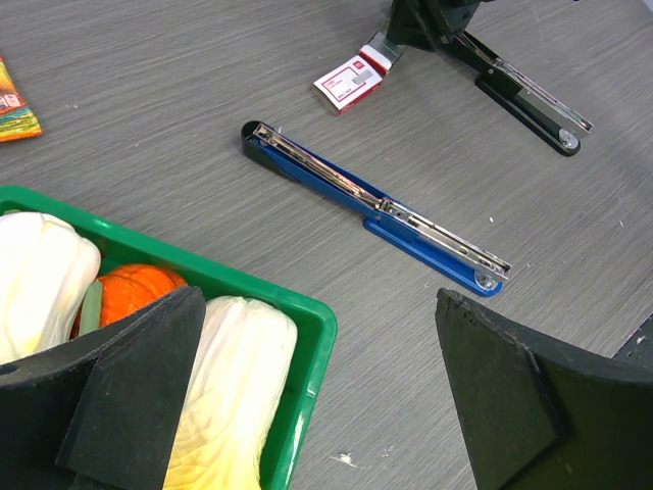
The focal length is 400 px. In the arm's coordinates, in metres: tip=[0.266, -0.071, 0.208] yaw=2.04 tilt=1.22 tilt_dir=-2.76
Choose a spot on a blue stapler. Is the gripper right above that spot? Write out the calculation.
Blue stapler: at (402, 227)
Where the gripper would land: (275, 335)
Error right in the image ≈ 0.119 m
Error up in the image ≈ 0.107 m
Image right, in the arm's axes = (cos(yaw), sin(yaw)) = (cos(2.04), sin(2.04)) = (-0.452, 0.892)
Image up, in the arm's axes = (-sin(yaw), cos(yaw)) = (-0.892, -0.452)
Move = error right · image right + error up · image up = 0.119 · (-0.452, 0.892) + 0.107 · (-0.892, -0.452) = (-0.149, 0.058) m
Target = tip + move = (0.266, -0.071) + (-0.149, 0.058) = (0.117, -0.013) m
Distance to move = √((-0.149)² + 0.058²) = 0.160 m
Lined up (within 0.02 m)? 0.160 ≥ 0.02, so no
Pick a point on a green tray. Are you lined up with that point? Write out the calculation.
Green tray: at (120, 245)
Where the gripper would land: (275, 335)
Error right in the image ≈ -0.104 m
Error up in the image ≈ 0.057 m
Image right, in the arm's axes = (cos(yaw), sin(yaw)) = (cos(2.04), sin(2.04)) = (-0.452, 0.892)
Image up, in the arm's axes = (-sin(yaw), cos(yaw)) = (-0.892, -0.452)
Move = error right · image right + error up · image up = -0.104 · (-0.452, 0.892) + 0.057 · (-0.892, -0.452) = (-0.004, -0.119) m
Target = tip + move = (0.266, -0.071) + (-0.004, -0.119) = (0.262, -0.190) m
Distance to move = √((-0.004)² + (-0.119)²) = 0.119 m
Lined up (within 0.02 m)? 0.119 ≥ 0.02, so no
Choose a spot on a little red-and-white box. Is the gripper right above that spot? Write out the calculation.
Little red-and-white box: at (345, 86)
Where the gripper would land: (275, 335)
Error right in the image ≈ 0.069 m
Error up in the image ≈ 0.259 m
Image right, in the arm's axes = (cos(yaw), sin(yaw)) = (cos(2.04), sin(2.04)) = (-0.452, 0.892)
Image up, in the arm's axes = (-sin(yaw), cos(yaw)) = (-0.892, -0.452)
Move = error right · image right + error up · image up = 0.069 · (-0.452, 0.892) + 0.259 · (-0.892, -0.452) = (-0.262, -0.056) m
Target = tip + move = (0.266, -0.071) + (-0.262, -0.056) = (0.004, -0.127) m
Distance to move = √((-0.262)² + (-0.056)²) = 0.268 m
Lined up (within 0.02 m)? 0.268 ≥ 0.02, so no
